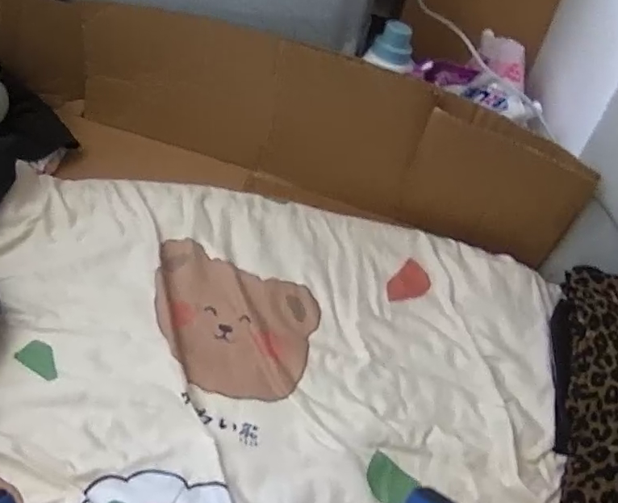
please estimate depth for the point at (x=286, y=232)
(Unit: cm)

76.5 centimeters

I'm wondering how far the point at (x=206, y=93) is from the point at (x=492, y=338). (Unit: cm)

49.9 centimeters

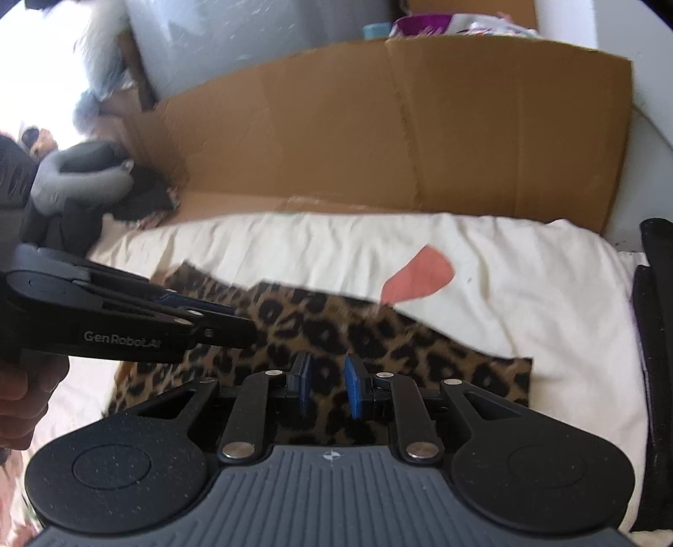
please estimate depth for the point at (x=207, y=197)
(Unit: cm)

54.5 centimeters

I'm wondering how far the point at (x=230, y=71) is from the point at (x=328, y=143). (Unit: cm)

21.7 centimeters

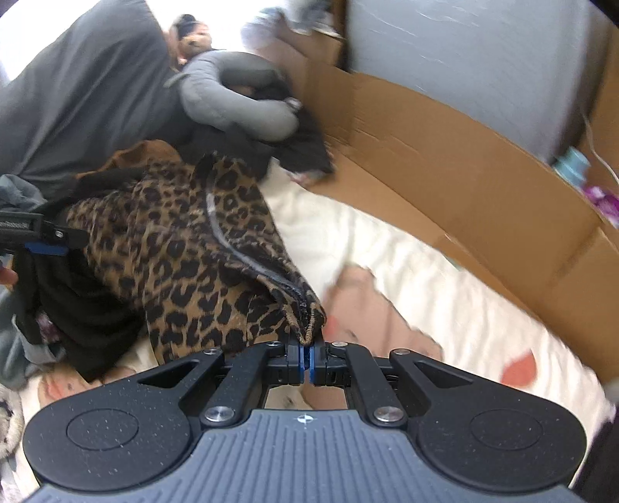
please estimate depth for the point at (x=429, y=279)
(Unit: cm)

40.1 centimeters

I'm wondering how far the point at (x=354, y=349) is from the point at (x=183, y=96). (Unit: cm)

56.7 centimeters

